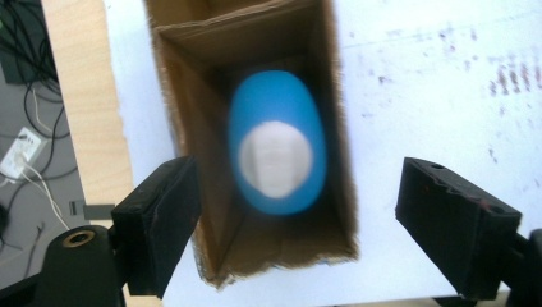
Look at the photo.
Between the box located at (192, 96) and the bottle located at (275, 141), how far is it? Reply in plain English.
My estimate is 8.4 centimeters.

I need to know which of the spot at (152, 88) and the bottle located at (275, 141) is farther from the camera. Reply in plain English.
The spot at (152, 88) is farther.

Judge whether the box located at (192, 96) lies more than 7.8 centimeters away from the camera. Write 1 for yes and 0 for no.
1

